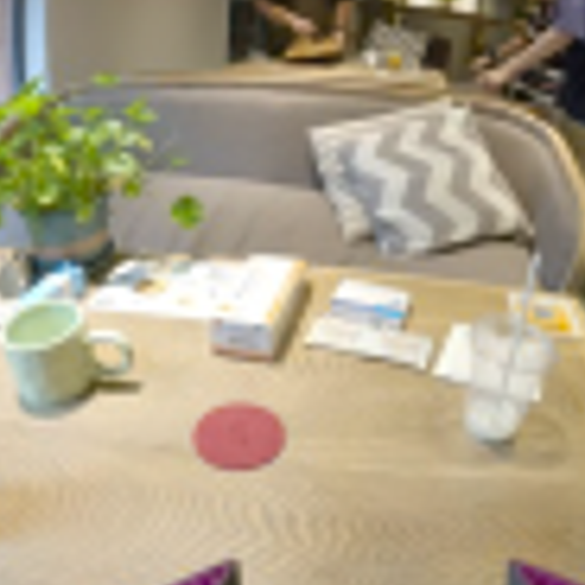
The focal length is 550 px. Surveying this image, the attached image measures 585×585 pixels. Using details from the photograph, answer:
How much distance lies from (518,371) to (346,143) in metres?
1.166

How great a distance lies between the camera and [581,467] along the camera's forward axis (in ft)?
1.619

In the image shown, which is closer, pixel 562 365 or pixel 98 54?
pixel 562 365

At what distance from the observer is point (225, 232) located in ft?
4.801

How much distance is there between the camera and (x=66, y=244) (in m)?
0.770

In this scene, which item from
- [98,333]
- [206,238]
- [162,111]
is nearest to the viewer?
[98,333]

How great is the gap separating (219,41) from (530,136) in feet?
8.641

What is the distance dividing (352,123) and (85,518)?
137.8cm

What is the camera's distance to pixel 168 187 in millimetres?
1709

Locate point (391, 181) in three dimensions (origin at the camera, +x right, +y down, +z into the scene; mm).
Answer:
(248, -293, 1410)

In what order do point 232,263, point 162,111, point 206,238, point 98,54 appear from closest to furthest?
point 232,263, point 206,238, point 162,111, point 98,54

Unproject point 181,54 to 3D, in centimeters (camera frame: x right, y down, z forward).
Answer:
(-68.7, -140.0, 300.3)

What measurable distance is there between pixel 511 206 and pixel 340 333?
92.9 cm

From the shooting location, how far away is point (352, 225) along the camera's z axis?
144.2 cm

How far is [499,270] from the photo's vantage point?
1300 mm

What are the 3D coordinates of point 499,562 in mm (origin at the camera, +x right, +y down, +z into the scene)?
(169, 226, 403)

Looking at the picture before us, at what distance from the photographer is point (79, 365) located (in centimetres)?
57.4

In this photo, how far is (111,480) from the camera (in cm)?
48.5

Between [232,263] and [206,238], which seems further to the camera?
[206,238]

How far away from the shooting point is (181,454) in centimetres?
51.6

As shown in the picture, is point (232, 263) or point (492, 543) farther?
point (232, 263)

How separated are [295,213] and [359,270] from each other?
2.344 ft

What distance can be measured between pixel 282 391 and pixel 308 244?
2.829 ft
